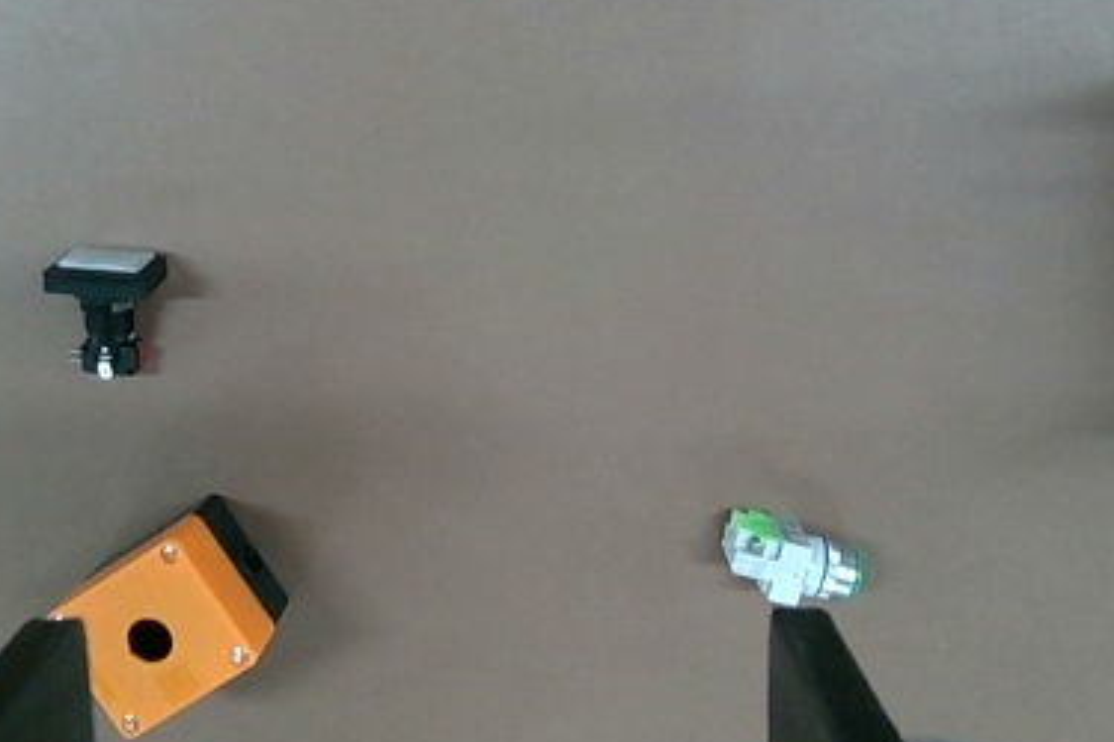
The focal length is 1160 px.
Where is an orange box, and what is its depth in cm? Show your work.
Position in the image: (179, 615)
Edge pixels: (127, 552), (219, 687)
Size in the image = sqrt((219 - 127)^2 + (687 - 552)^2) = 163 px
Actual size ≈ 7.5 cm
Depth = focal length * actual size / size in the image = 1160 * 7.5 / 163 = 53.4 cm
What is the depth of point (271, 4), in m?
0.558
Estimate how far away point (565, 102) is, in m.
0.554
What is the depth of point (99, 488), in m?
0.591
